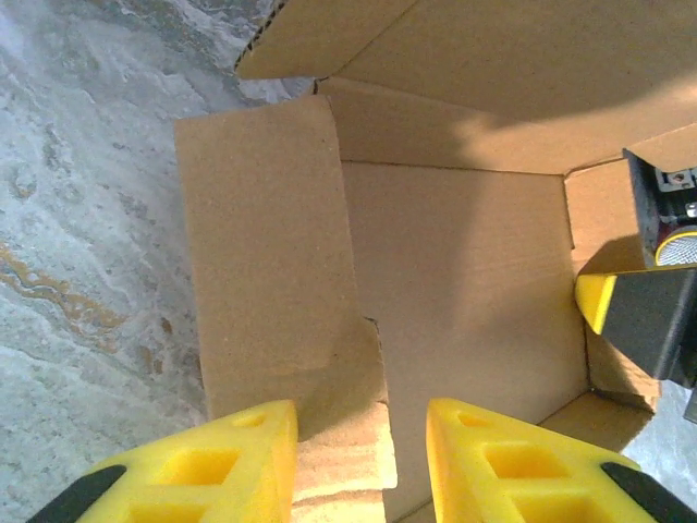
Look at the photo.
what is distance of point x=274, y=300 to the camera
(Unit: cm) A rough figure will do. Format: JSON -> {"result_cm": 9}
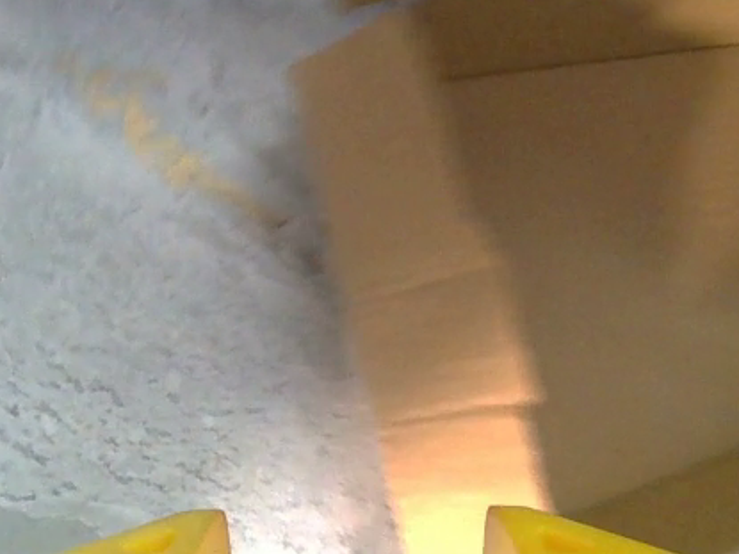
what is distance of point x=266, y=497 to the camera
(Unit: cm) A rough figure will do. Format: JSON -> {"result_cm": 18}
